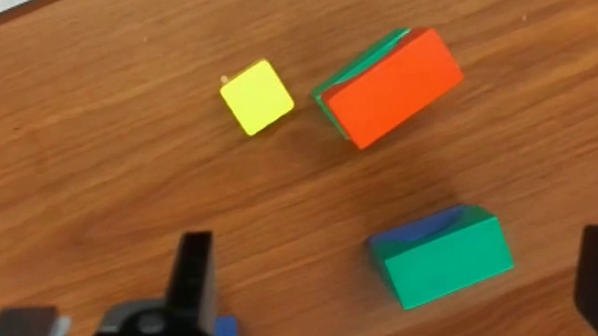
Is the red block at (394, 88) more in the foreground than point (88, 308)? Yes
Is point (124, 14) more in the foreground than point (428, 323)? Yes
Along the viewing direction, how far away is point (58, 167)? Around 37.5 cm
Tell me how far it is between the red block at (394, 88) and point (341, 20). Around 6.0 cm
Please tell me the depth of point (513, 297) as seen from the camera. Around 41.1 cm
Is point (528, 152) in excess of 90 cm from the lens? No
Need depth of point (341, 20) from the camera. Around 36.3 cm
